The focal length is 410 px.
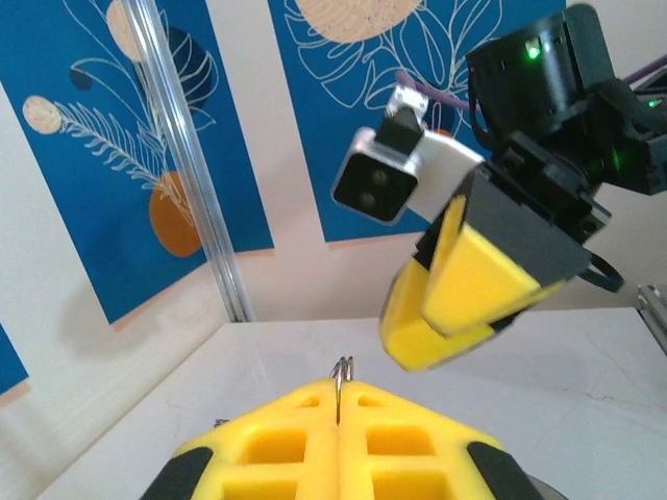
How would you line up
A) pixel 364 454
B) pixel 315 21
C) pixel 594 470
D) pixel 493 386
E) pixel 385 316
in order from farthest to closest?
pixel 315 21 → pixel 493 386 → pixel 594 470 → pixel 385 316 → pixel 364 454

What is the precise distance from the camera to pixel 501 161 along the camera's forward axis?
19.2 centimetres

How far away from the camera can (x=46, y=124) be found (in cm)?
56.0

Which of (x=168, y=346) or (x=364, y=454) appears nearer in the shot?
(x=364, y=454)

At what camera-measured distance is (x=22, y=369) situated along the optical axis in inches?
19.71

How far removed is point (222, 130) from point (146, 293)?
325 millimetres

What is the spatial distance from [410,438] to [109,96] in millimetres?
754

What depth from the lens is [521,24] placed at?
1.822ft

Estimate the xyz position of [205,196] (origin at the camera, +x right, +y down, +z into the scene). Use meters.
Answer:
(-0.255, -0.105, 0.812)

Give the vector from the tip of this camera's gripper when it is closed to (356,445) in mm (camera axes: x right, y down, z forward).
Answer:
(2, -4, -30)

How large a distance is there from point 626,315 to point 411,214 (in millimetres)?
342

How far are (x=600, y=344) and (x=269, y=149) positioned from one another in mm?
595

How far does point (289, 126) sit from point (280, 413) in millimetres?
693

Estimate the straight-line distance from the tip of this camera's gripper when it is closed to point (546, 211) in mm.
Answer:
137

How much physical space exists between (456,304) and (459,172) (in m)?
0.10

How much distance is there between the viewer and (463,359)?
21.65 inches

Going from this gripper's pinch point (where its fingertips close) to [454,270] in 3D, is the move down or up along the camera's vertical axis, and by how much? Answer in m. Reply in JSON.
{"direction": "up", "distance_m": 0.027}

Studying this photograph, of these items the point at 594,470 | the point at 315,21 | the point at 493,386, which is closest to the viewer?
the point at 594,470

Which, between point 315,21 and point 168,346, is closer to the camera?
point 315,21

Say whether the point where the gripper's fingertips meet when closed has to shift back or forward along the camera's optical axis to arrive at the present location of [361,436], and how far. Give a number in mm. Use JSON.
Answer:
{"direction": "back", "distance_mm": 27}

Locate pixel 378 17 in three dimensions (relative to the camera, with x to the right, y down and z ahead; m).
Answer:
(0.067, -0.349, 0.611)

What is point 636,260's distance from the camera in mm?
609

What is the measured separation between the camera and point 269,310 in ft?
2.89

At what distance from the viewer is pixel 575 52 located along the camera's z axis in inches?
8.74

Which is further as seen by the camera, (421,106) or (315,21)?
(315,21)

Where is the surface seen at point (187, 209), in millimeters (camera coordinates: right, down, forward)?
(-287, -77, 798)

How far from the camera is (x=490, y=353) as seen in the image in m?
0.55
